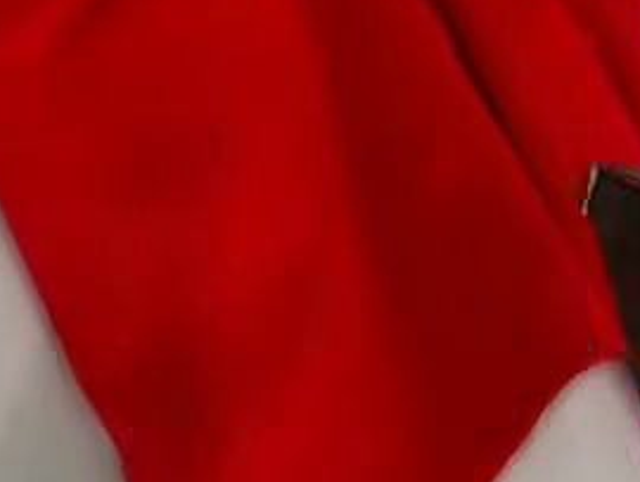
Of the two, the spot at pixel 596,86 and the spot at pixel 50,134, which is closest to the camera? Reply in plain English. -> The spot at pixel 50,134, it seems.
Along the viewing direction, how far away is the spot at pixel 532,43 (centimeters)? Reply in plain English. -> I'd estimate 22.0 cm.
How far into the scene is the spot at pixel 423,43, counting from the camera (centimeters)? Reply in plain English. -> 20.6 cm or so.
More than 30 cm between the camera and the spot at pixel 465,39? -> no
